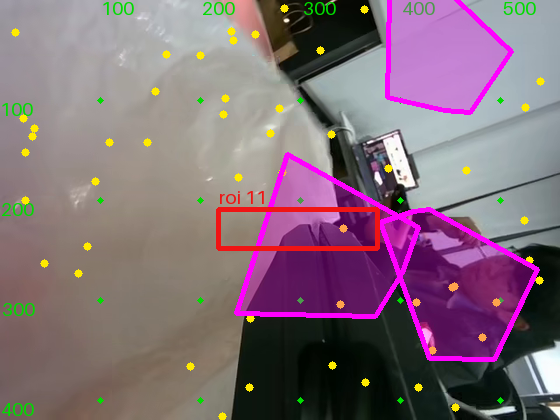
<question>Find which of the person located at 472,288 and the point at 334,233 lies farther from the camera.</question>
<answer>The person located at 472,288</answer>
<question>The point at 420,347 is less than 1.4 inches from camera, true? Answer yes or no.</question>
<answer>No</answer>
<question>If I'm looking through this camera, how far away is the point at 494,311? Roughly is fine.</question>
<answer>Approx. 35 inches</answer>
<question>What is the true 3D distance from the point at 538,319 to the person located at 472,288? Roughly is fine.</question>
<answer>Approx. 6 inches</answer>
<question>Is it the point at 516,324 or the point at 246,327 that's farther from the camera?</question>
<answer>The point at 516,324</answer>
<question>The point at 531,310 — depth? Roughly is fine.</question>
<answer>Approx. 32 inches</answer>
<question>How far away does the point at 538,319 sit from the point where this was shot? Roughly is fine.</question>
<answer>Approx. 32 inches</answer>
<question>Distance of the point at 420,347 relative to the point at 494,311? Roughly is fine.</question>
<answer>Approx. 40 inches</answer>
